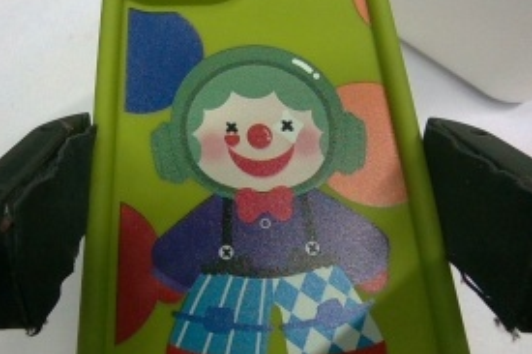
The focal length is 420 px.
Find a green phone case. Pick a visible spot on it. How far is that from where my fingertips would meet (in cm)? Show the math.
Where the fingertips would meet: pixel (252, 154), depth ≈ 11.4 cm
Green phone case: pixel (266, 254), depth ≈ 8.0 cm
Ahead = object depth - fingertip depth = 8.0 - 11.4 = -3.4 cm
Right of the fingertips ≈ 0.0 cm
Down from the fingertips ≈ 1.7 cm
Straight-line distance = sqrt(ahead^2 + right^2 + down^2) = sqrt((-3.4)^2 + 0.0^2 + 1.7^2) = 3.8 cm
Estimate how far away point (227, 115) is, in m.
0.09
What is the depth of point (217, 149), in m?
0.09
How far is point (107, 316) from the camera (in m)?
0.07
